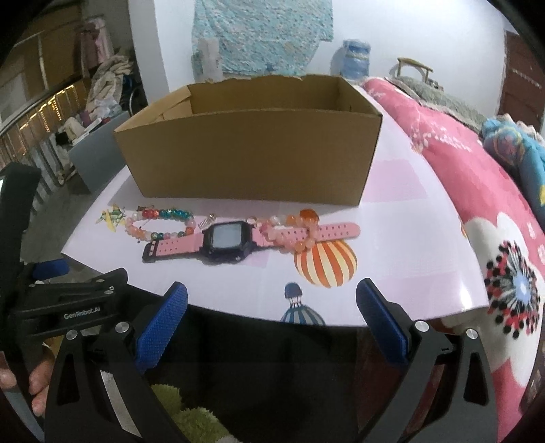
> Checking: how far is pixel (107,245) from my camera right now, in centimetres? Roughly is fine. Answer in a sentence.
Pixel (107,245) is at a depth of 22 centimetres.
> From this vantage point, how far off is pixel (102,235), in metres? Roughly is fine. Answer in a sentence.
Looking through the camera, pixel (102,235) is about 0.23 metres away.
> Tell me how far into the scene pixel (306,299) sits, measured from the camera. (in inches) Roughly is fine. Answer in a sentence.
From where the picture was taken, pixel (306,299) is about 7 inches away.
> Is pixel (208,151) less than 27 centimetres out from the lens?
Yes.
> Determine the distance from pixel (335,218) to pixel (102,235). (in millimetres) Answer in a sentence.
The distance separating pixel (335,218) and pixel (102,235) is roughly 311 millimetres.
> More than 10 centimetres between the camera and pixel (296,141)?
Yes.
